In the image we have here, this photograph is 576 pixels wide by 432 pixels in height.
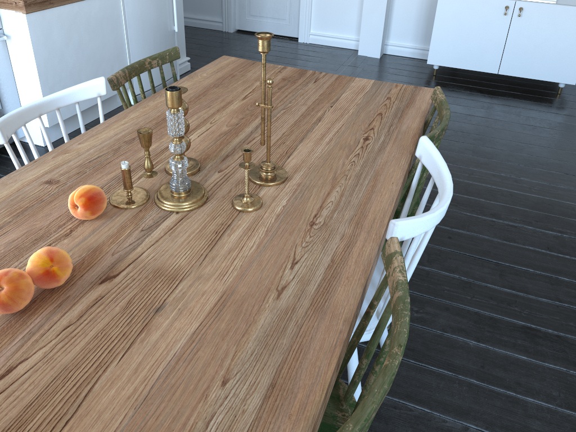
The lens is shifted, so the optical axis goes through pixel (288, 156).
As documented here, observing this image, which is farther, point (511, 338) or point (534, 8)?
point (534, 8)

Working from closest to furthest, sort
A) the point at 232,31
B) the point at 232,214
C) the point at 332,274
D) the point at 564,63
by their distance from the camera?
1. the point at 332,274
2. the point at 232,214
3. the point at 564,63
4. the point at 232,31

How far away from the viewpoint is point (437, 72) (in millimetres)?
4618

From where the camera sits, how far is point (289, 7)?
210 inches

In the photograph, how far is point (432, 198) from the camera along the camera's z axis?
2.68 m

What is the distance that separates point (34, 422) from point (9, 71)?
2.56 m

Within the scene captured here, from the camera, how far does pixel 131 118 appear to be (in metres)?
1.72

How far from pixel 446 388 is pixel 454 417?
0.34 feet

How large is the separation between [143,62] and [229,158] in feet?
2.45

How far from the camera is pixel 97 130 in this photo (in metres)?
1.63

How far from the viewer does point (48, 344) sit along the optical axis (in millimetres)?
879

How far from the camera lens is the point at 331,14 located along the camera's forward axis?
5130 millimetres

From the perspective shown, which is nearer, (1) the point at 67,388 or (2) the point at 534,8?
(1) the point at 67,388

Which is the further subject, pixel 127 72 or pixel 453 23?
pixel 453 23

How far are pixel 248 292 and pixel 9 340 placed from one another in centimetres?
44

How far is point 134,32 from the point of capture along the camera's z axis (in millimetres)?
3490

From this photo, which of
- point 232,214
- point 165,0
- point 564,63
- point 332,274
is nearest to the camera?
point 332,274

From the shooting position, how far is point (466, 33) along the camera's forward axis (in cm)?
421

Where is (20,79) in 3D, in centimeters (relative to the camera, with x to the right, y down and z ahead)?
(-154, -45, 286)

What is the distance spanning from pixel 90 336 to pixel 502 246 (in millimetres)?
1986

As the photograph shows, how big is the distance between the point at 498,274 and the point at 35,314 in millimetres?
1867

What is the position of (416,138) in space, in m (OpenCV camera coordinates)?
(0.43, -0.06, 1.67)

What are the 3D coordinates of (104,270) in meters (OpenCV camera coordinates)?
(-0.39, 0.24, 1.05)
